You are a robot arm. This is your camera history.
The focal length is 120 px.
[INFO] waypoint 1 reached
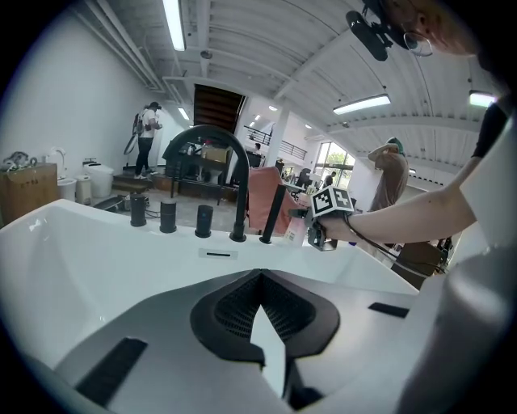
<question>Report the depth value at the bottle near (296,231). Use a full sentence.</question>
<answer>From where the picture was taken, the bottle near (296,231) is about 1.4 feet away.</answer>
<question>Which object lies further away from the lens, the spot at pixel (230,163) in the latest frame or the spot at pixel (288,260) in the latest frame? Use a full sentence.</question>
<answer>Between the spot at pixel (230,163) in the latest frame and the spot at pixel (288,260) in the latest frame, the greater distance from the camera belongs to the spot at pixel (230,163) in the latest frame.</answer>
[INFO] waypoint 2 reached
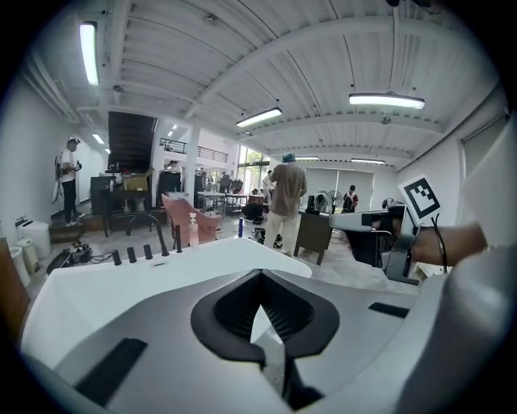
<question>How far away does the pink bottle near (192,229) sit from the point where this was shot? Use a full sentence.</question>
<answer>From the lens, the pink bottle near (192,229) is about 2.5 feet away.</answer>
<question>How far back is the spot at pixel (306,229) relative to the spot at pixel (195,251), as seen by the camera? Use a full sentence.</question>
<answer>The spot at pixel (306,229) sits deeper in the scene than the spot at pixel (195,251), by 3.4 feet.</answer>
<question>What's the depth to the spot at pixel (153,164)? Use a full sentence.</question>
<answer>The camera sees the spot at pixel (153,164) at a depth of 8.3 feet.</answer>
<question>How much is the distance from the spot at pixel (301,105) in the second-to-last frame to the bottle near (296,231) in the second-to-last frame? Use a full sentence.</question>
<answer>The distance separating the spot at pixel (301,105) in the second-to-last frame and the bottle near (296,231) in the second-to-last frame is roughly 12.0 feet.</answer>
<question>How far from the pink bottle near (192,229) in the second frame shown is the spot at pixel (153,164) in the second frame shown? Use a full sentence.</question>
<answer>A string stretched from the spot at pixel (153,164) in the second frame shown to the pink bottle near (192,229) in the second frame shown would measure 10.4 feet.</answer>
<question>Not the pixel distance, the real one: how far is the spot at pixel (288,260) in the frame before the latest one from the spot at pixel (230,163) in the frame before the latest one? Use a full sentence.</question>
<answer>Measured point to point, the spot at pixel (288,260) in the frame before the latest one and the spot at pixel (230,163) in the frame before the latest one are 9.8 feet apart.</answer>
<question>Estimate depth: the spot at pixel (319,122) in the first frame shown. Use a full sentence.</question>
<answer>The spot at pixel (319,122) in the first frame shown lies at roughly 9.6 feet from the camera.</answer>
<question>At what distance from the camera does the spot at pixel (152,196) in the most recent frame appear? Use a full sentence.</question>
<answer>The estimated depth of the spot at pixel (152,196) in the most recent frame from the camera is 8.2 feet.</answer>
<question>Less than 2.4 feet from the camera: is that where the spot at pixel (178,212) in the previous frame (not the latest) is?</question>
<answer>No.</answer>
